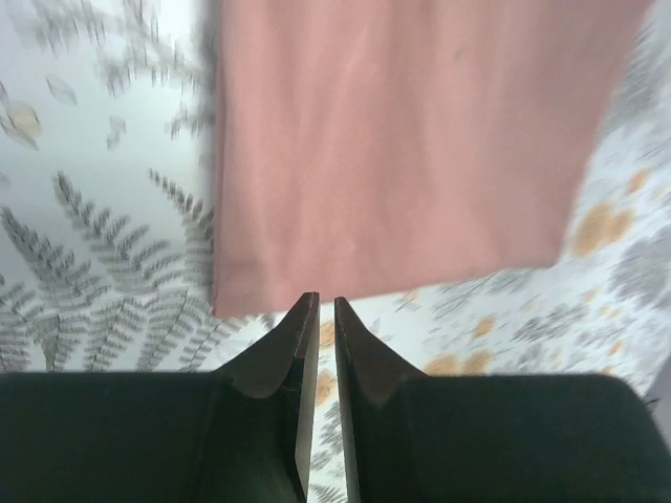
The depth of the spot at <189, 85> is 0.142m.
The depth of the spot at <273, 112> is 0.152m.
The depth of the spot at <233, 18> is 0.132m.
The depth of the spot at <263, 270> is 0.185m.
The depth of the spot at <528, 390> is 0.032m.
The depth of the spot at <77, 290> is 0.152m.
